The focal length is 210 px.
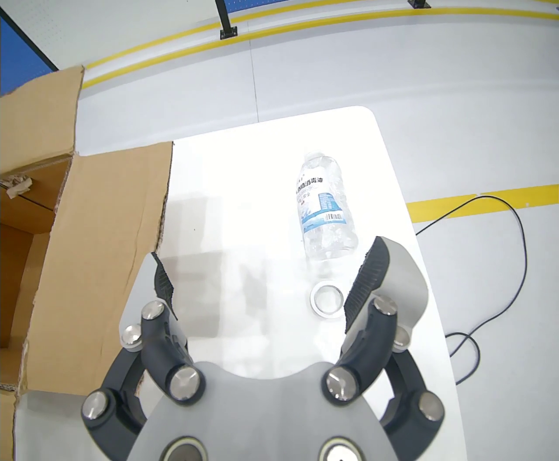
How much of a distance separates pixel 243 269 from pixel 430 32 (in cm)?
215.0

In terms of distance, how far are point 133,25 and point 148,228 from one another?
2.22 meters

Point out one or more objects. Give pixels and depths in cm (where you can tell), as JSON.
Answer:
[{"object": "bottle", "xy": [324, 210], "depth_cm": 26.4}, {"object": "ring", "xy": [327, 300]}]

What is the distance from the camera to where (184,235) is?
0.35m

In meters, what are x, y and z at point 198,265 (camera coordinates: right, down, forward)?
(-0.122, 0.045, 0.336)

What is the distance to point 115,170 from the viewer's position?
20.3cm

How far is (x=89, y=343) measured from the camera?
16.9cm

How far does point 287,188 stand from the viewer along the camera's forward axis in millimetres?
352

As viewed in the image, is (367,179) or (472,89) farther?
(472,89)

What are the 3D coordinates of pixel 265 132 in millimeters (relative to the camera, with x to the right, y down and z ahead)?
(-18, -200, 394)

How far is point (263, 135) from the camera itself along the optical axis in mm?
392

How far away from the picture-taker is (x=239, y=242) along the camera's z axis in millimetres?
337

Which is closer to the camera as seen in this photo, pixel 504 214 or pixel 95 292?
pixel 95 292

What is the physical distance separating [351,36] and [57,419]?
2.19 meters

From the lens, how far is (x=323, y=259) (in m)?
0.31

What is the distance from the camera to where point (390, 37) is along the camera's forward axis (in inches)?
52.03

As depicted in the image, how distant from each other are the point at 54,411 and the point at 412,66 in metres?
2.02

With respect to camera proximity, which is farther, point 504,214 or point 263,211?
point 504,214
